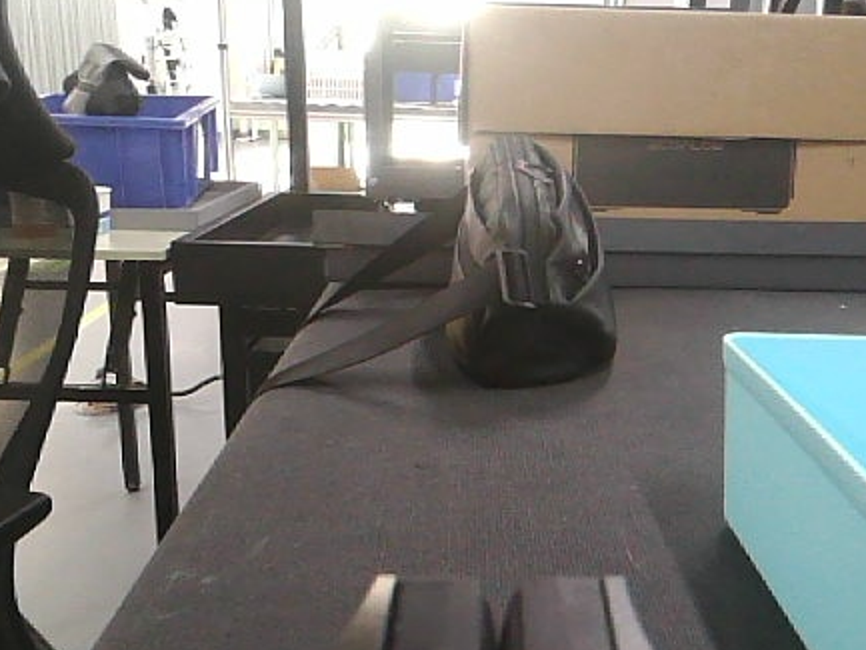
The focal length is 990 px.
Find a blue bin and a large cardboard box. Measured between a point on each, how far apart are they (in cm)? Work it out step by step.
Blue bin: pixel (157, 155), depth: about 167.4 cm
Large cardboard box: pixel (677, 113), depth: about 105.3 cm
Gap in the image plane: about 75.7 cm
Depth gap = 167.4 - 105.3 = 62.1 cm
Total distance = sqrt(gap in the image plane^2 + depth gap^2) = sqrt(75.7^2 + 62.1^2) = 97.9 cm
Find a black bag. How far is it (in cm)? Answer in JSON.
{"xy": [523, 313], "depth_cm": 71.1}
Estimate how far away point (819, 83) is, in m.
1.056
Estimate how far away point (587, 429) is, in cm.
66.4
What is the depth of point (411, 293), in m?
1.055
